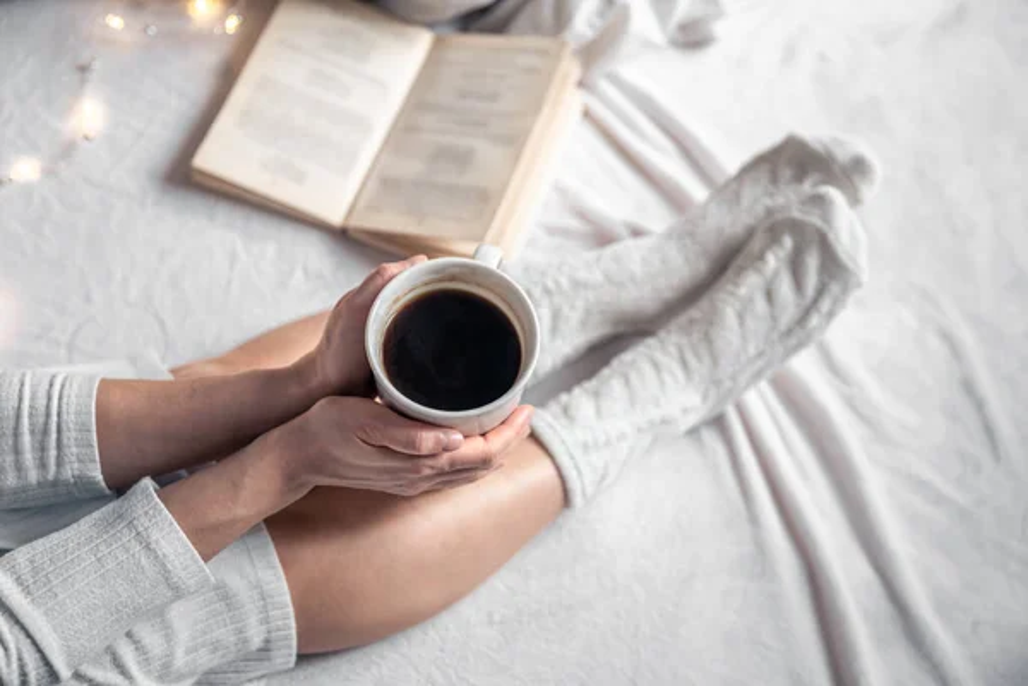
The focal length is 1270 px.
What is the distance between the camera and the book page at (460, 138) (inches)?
about 38.2 inches
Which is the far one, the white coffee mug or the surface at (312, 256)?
the surface at (312, 256)
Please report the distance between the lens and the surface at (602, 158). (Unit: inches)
about 41.1 inches
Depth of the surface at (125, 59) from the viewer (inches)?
about 40.0 inches
